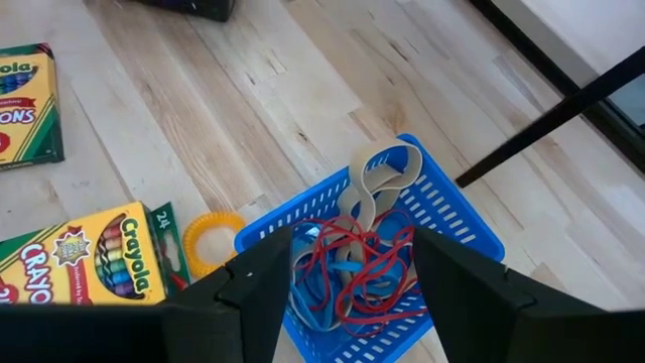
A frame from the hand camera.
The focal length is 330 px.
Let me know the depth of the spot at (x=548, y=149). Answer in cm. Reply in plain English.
Relative to the camera, the spot at (x=548, y=149) sits at a depth of 34.6cm.
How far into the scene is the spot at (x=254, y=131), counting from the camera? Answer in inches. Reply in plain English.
The distance between the lens and the spot at (x=254, y=131) is 11.5in.
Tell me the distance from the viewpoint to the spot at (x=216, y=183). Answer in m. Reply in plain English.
The spot at (x=216, y=183) has a depth from the camera of 0.268m.
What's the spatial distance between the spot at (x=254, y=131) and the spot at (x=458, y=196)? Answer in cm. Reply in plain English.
Measured in 3D, the distance from the spot at (x=254, y=131) to the spot at (x=458, y=196) is 17.7cm.
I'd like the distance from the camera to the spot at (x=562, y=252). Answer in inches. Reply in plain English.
From the lens, the spot at (x=562, y=252) is about 11.8in away.
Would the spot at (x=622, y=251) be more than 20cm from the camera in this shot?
Yes
